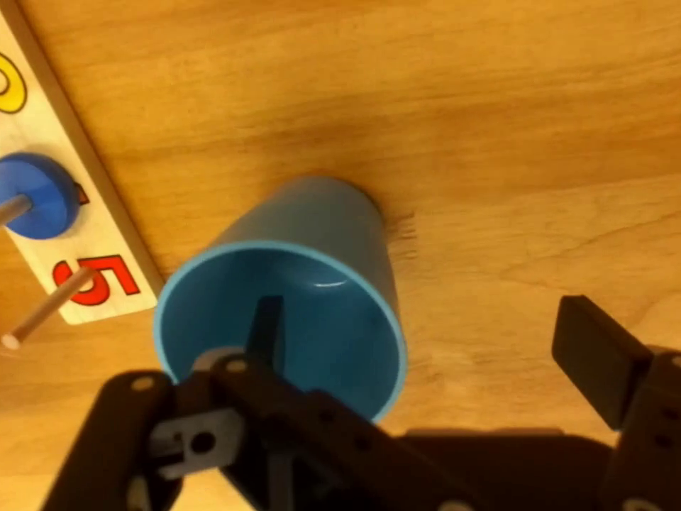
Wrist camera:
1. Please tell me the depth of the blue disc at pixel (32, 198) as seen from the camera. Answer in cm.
21.0
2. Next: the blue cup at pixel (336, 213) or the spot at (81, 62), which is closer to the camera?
blue cup at pixel (336, 213)
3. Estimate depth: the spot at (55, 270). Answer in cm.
23.7
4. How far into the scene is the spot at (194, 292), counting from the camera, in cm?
16.4
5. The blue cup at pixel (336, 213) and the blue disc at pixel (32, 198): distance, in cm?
13.1
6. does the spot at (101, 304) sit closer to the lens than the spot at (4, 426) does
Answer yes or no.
Yes
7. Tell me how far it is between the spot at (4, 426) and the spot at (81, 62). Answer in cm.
23.8
